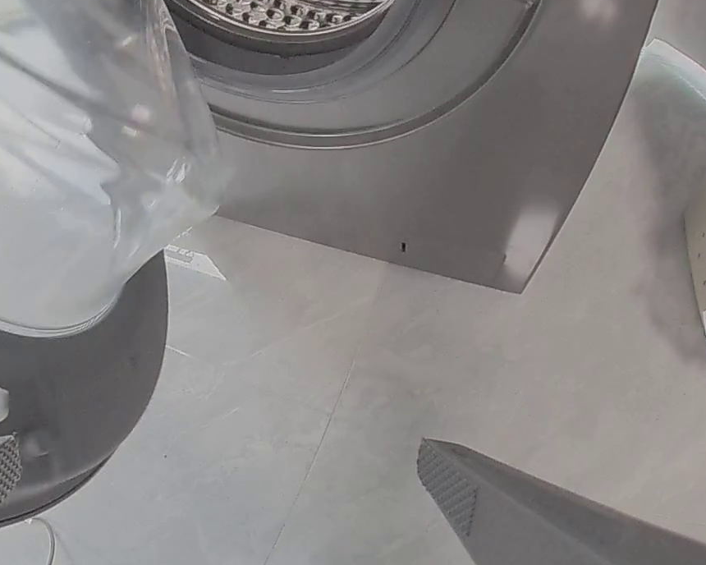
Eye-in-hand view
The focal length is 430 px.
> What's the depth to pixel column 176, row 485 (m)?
about 0.518 m
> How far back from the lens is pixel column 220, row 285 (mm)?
about 642 mm
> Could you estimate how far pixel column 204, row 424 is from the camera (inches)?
about 21.8 in
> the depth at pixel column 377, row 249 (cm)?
about 59.1 cm
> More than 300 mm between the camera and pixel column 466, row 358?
yes
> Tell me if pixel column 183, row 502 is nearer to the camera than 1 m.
yes
